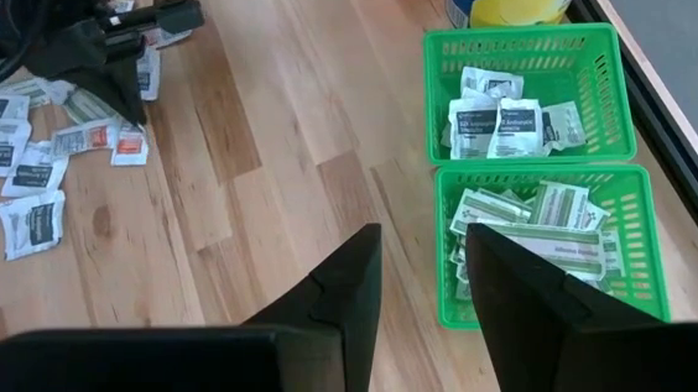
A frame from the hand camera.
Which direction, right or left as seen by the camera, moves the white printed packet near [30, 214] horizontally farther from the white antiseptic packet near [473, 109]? Left.
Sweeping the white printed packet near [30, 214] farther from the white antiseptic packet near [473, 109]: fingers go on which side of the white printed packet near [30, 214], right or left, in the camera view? Right.
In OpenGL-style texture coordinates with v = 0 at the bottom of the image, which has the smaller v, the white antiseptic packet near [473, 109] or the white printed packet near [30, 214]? The white printed packet.
